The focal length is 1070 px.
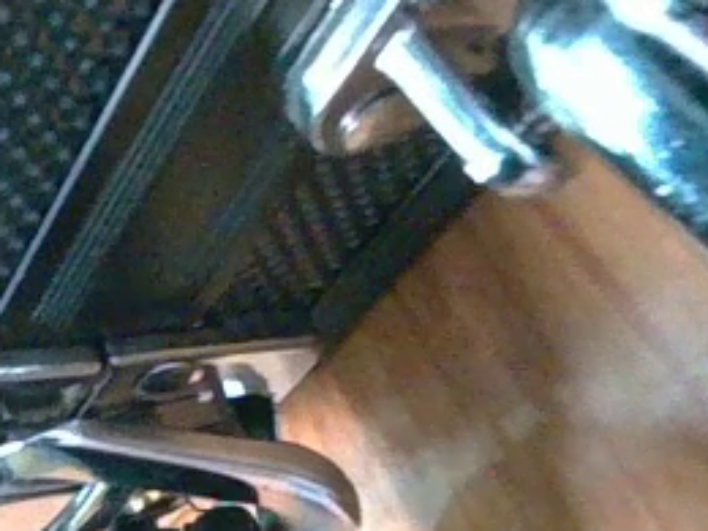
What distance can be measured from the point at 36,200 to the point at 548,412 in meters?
0.046

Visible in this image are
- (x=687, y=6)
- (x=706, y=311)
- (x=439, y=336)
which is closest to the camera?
(x=687, y=6)

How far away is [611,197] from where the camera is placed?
0.292ft

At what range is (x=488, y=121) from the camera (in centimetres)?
6.9

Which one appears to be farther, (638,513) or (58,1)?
(638,513)

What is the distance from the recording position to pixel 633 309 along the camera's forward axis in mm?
88

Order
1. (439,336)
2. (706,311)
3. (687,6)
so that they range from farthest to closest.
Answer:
(439,336) > (706,311) > (687,6)

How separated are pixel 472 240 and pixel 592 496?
0.024 meters

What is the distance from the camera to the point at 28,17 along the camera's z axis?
0.213 ft

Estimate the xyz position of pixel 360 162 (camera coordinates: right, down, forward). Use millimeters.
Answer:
(0, -9, 90)

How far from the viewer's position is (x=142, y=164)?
79mm

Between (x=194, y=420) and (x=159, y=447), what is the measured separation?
0.042 feet

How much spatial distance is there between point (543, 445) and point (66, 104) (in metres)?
0.049

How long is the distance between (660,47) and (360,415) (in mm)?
62

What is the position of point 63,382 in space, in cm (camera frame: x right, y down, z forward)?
(-2.5, 1.0, 9.1)

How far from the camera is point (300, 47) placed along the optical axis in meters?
0.075

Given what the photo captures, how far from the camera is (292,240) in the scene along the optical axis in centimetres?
9.6

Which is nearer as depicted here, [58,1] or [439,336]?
[58,1]

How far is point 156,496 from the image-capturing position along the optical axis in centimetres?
9.4

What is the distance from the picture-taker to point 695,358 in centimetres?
8.4

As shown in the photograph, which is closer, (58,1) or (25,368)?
(58,1)

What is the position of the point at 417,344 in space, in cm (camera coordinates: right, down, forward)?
(0.6, 0.7, 10.6)
